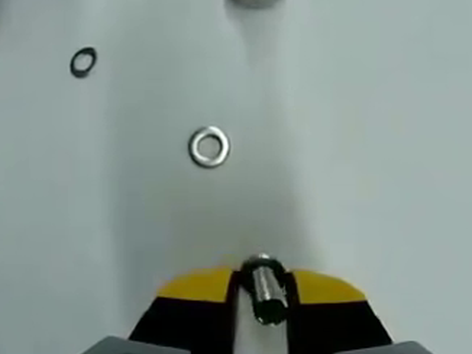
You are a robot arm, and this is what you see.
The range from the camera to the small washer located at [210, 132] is 14.5 cm.
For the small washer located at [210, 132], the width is 1.9 cm.
